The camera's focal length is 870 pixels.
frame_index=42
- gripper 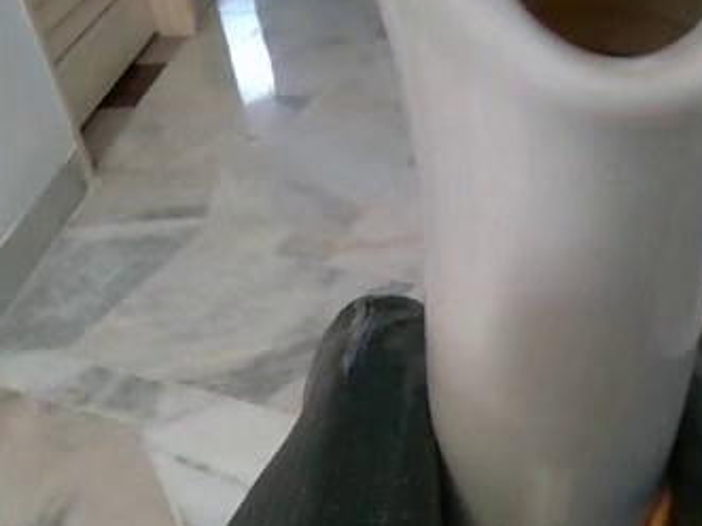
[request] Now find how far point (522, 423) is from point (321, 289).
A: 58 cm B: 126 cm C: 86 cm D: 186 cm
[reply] B
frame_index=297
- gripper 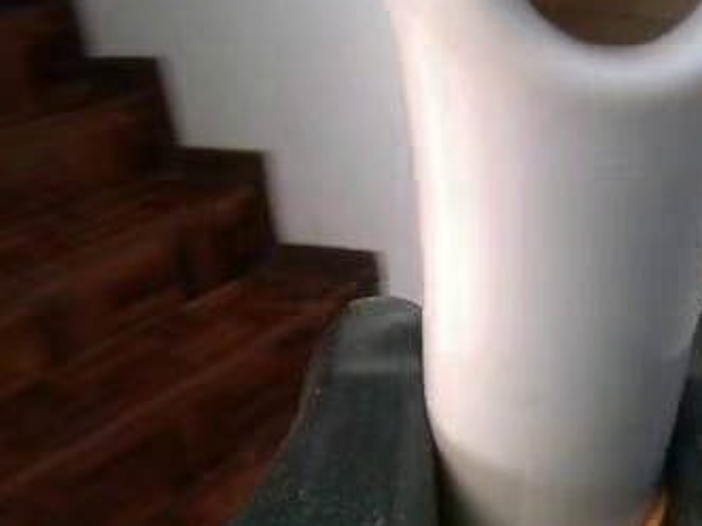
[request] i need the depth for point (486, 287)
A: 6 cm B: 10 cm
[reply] A
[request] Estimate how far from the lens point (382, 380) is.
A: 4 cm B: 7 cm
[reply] B
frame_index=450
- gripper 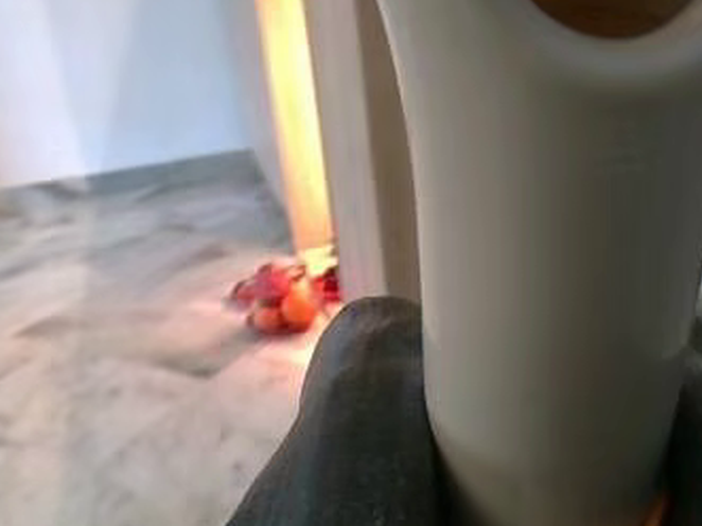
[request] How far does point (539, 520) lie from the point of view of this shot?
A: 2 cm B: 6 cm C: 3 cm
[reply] B
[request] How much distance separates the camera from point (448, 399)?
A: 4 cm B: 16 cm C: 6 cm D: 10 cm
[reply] C
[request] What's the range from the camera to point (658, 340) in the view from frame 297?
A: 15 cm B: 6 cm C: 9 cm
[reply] B
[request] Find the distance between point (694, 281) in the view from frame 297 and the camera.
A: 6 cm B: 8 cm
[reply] A
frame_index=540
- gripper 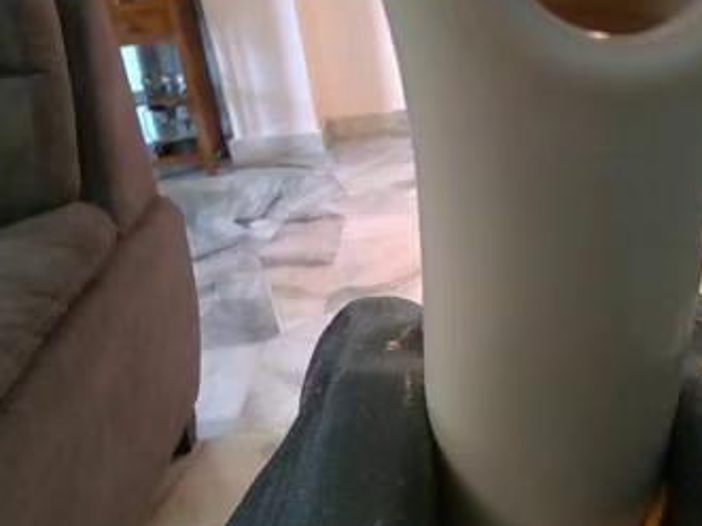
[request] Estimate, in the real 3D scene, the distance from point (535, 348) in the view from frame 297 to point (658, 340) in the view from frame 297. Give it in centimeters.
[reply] 1 cm
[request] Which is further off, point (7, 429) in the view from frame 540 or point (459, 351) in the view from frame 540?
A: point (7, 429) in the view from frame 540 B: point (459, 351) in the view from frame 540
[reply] A
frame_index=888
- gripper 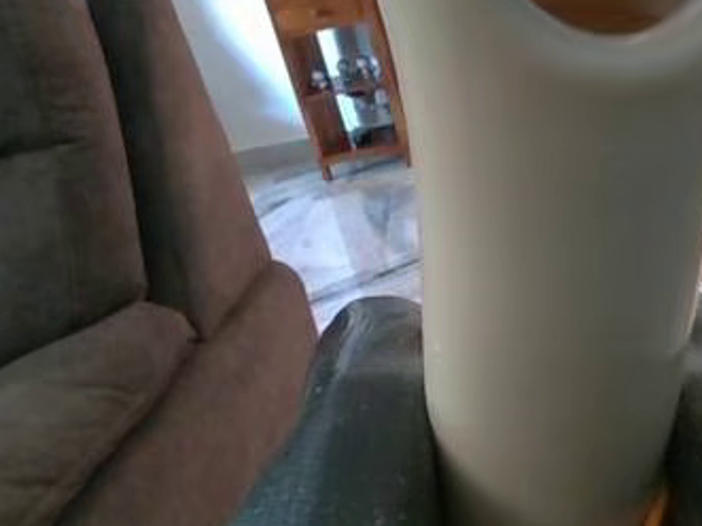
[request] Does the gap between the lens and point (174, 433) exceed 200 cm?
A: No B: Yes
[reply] A
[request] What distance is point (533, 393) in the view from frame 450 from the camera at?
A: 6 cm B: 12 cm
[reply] A
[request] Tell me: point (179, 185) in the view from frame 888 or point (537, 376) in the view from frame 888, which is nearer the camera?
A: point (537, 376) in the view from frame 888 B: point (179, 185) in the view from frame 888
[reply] A
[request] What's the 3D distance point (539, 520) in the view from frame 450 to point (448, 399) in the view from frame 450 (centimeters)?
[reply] 1 cm
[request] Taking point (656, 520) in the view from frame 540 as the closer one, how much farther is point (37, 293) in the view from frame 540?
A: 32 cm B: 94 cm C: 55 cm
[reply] B
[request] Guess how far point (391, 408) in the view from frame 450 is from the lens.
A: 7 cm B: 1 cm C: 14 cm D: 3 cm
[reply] A
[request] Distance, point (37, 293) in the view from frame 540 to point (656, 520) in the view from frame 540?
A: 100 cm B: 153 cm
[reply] A
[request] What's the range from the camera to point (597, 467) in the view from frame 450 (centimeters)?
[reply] 6 cm
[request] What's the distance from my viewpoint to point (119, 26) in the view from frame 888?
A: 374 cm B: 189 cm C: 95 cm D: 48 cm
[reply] C
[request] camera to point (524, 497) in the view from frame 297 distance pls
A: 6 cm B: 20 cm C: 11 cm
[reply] A
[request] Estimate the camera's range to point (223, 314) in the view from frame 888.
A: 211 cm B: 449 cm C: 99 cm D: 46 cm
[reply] C
